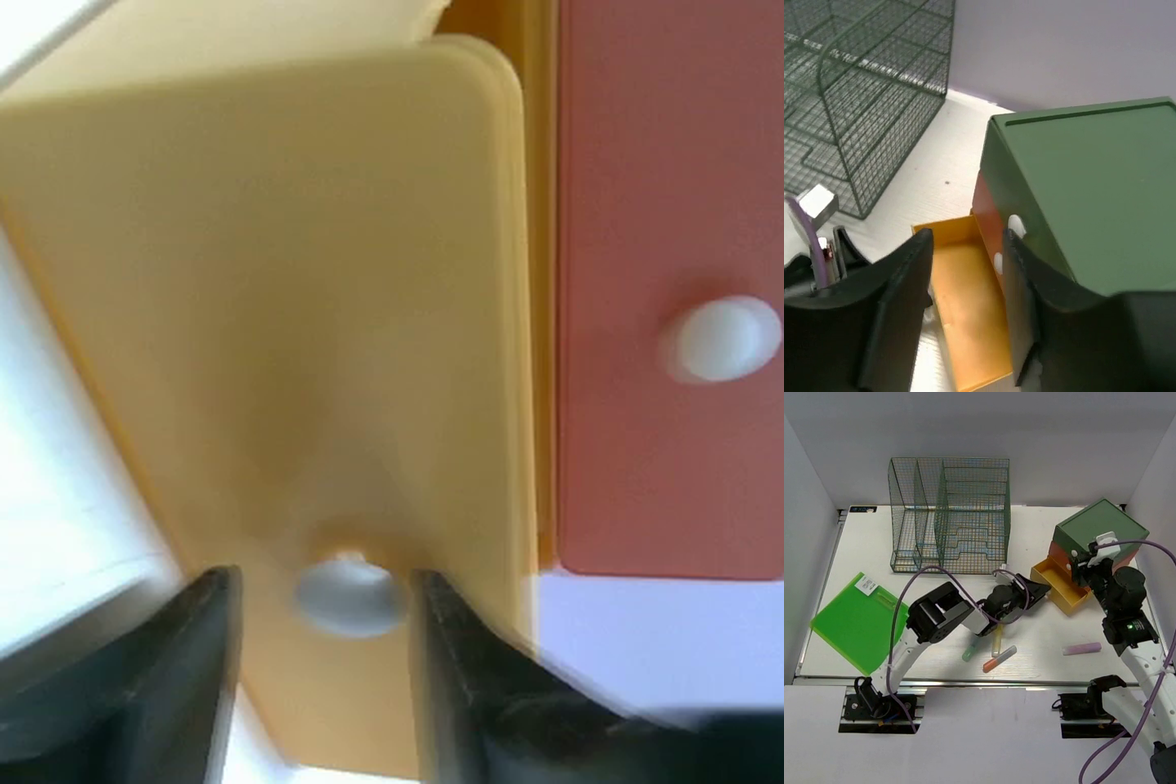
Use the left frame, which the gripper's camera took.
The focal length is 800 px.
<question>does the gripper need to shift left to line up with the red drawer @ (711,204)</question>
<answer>No</answer>
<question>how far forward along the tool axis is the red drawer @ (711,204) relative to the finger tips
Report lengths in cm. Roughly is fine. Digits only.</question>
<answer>7</answer>
